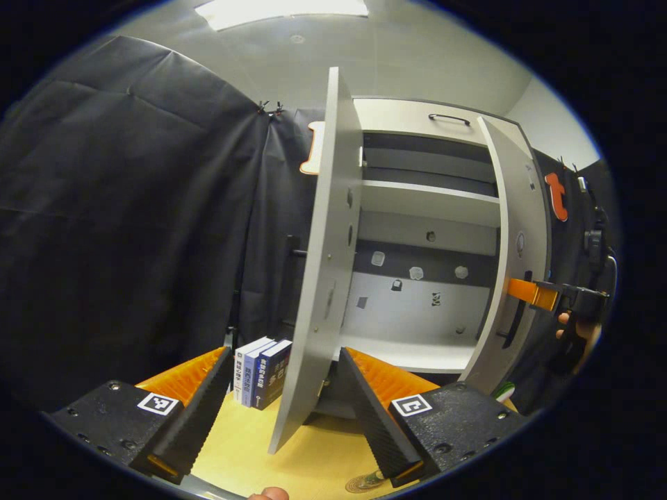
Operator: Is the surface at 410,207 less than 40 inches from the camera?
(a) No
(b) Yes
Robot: b
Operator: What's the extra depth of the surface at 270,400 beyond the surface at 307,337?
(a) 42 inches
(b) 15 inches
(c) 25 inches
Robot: b
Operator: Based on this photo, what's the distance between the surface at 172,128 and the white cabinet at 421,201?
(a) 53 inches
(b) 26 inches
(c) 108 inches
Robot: b
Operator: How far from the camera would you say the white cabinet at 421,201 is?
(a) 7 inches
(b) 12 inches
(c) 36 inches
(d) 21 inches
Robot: d
